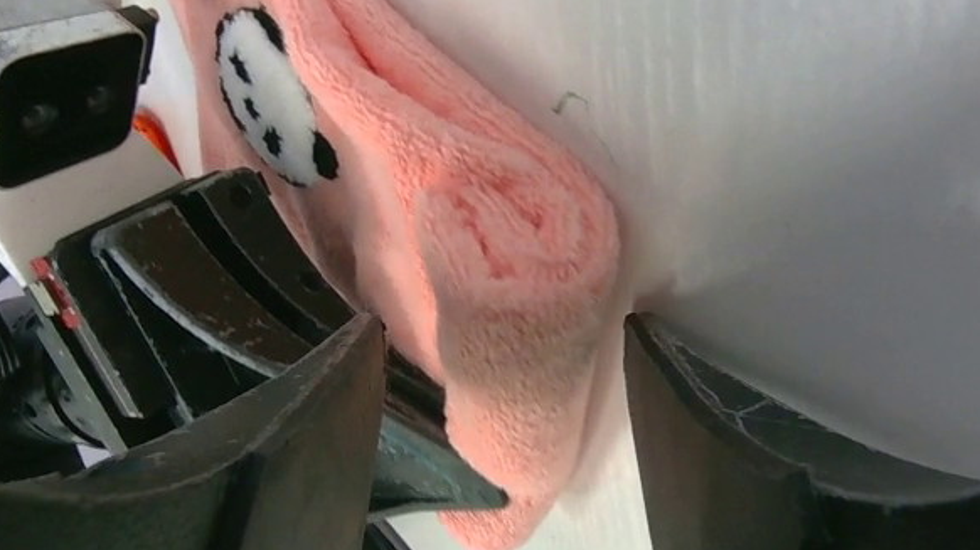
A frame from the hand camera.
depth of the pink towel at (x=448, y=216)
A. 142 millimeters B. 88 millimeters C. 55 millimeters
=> A.
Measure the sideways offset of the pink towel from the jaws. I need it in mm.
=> 11 millimeters left
